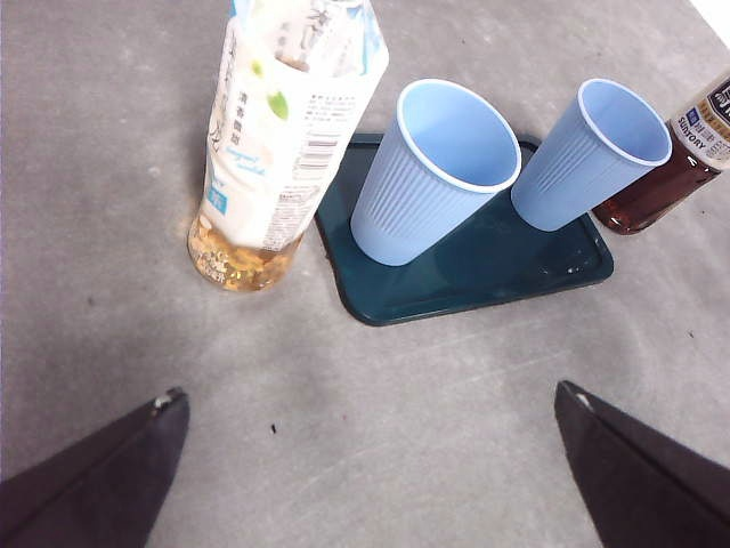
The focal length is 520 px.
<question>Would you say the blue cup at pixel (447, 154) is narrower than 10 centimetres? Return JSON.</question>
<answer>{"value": true}</answer>
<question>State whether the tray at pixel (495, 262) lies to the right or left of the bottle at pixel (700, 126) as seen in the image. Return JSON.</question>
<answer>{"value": "left"}</answer>
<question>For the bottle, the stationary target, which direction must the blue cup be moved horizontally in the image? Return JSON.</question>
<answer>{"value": "right"}</answer>
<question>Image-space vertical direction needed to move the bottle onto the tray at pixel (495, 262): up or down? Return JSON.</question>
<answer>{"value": "down"}</answer>
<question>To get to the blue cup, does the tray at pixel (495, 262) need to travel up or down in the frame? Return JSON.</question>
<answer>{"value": "up"}</answer>
